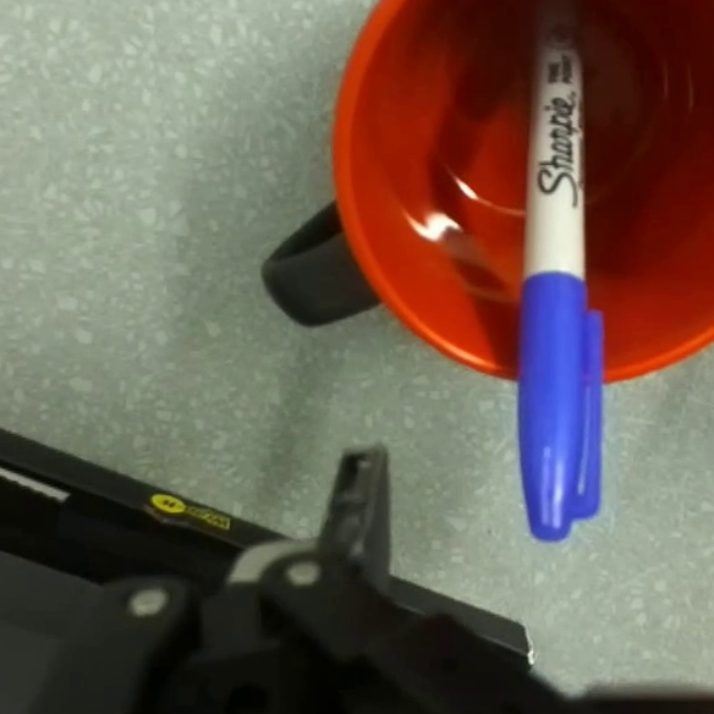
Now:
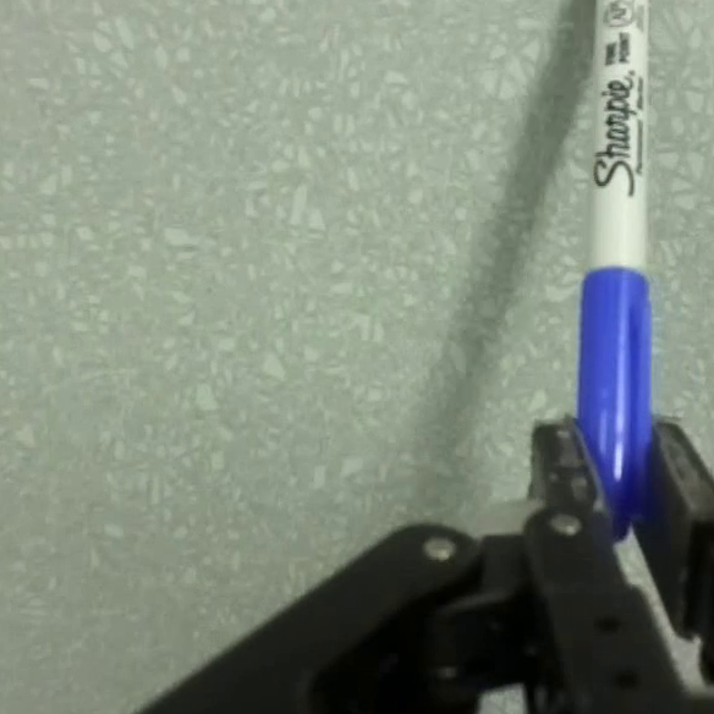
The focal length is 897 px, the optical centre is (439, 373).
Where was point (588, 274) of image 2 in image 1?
moved
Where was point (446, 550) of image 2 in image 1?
on the gripper
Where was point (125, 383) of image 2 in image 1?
out of view
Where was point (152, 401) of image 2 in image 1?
out of view
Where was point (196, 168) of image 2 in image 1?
out of view
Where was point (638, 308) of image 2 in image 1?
moved
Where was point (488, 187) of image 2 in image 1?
out of view
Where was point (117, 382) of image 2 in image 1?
out of view
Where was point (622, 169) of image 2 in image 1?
moved
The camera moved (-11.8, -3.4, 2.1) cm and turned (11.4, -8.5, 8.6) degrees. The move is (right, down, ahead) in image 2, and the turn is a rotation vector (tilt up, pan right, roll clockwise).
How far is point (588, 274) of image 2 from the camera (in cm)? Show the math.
In image 1: it moved, so can't triangulate
Estimated depth ≈ 18.1 cm
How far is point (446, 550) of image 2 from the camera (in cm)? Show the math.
In image 1: it moves with the camera, so can't triangulate
Estimated depth ≈ 11.8 cm
